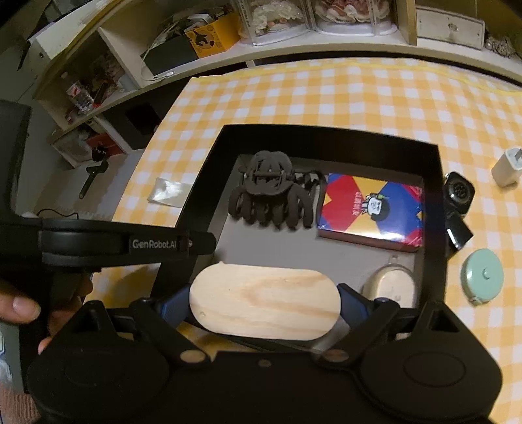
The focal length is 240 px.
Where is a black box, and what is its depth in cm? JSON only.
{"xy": [326, 135], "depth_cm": 19.2}
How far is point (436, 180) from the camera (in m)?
0.155
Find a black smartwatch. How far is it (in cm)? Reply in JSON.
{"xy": [458, 208], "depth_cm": 18.2}
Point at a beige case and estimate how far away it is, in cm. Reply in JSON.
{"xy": [390, 284], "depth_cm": 15.1}
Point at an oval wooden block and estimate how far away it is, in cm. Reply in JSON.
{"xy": [264, 299], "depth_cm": 11.5}
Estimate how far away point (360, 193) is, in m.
0.204
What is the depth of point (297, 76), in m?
0.315
